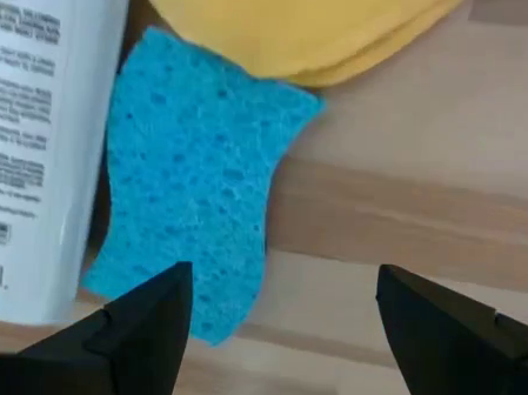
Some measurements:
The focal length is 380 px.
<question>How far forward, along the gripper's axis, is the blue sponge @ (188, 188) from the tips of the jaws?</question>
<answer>~0.035 metres</answer>
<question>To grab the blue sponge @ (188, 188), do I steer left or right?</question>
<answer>Left</answer>
